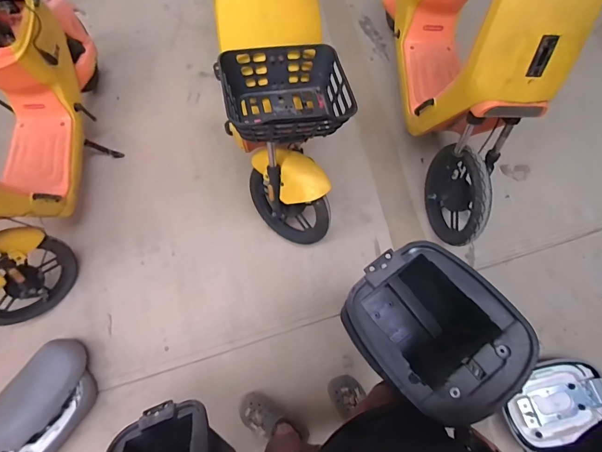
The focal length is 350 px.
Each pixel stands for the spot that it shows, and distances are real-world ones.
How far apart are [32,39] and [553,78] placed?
1.721 metres

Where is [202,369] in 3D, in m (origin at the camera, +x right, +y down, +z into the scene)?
(-0.378, 0.554, 1.346)

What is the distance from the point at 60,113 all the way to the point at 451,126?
170.1cm

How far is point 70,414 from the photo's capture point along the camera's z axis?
1.191m

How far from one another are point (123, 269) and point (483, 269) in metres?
1.533

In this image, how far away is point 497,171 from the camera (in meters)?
1.438

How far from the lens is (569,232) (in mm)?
1318

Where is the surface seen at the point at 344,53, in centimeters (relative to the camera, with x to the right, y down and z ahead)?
(23.5, -92.7, 186.9)

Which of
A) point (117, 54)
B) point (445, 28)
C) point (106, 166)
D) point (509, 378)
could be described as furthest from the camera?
point (117, 54)

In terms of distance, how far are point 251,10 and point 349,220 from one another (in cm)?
88.2

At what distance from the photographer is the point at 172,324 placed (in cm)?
145.9

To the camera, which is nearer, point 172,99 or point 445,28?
point 445,28

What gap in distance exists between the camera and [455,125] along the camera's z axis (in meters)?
1.393

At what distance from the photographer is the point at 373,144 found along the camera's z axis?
1615 millimetres

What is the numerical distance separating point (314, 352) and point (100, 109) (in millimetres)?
1729

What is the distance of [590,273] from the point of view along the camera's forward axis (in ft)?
3.744

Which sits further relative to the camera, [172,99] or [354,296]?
[172,99]

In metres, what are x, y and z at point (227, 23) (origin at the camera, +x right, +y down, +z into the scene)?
(-0.190, -0.522, 0.902)

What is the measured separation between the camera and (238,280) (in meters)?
1.501

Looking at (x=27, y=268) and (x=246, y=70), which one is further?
(x=27, y=268)

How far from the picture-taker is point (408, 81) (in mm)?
1389

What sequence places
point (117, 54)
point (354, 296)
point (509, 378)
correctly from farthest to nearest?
1. point (117, 54)
2. point (354, 296)
3. point (509, 378)

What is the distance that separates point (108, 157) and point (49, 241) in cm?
56.7
